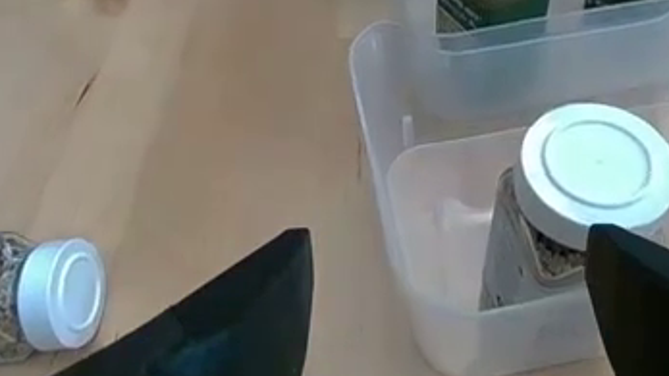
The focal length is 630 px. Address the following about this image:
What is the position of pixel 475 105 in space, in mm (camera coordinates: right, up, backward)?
(76, 45, -328)

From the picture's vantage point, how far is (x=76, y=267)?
0.889ft

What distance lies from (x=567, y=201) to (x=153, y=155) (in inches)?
9.25

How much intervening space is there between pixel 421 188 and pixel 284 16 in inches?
6.42

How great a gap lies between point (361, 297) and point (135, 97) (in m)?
0.19

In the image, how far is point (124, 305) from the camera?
0.30 m

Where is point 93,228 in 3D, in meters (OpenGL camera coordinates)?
(-0.118, -0.019, -0.324)

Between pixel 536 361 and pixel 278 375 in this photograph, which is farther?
pixel 536 361

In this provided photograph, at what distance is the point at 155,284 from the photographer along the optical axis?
30.1 cm

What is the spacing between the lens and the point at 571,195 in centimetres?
18.3

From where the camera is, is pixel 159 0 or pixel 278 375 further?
pixel 159 0

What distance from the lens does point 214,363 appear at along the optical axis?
2.57 inches

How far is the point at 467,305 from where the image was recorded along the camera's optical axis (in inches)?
10.70

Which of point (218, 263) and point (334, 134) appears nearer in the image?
point (218, 263)

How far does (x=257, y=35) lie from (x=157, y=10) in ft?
0.25

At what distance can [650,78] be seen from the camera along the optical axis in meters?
0.33

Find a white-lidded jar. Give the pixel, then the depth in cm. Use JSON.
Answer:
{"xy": [600, 174], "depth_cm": 18.6}

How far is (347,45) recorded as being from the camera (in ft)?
1.25
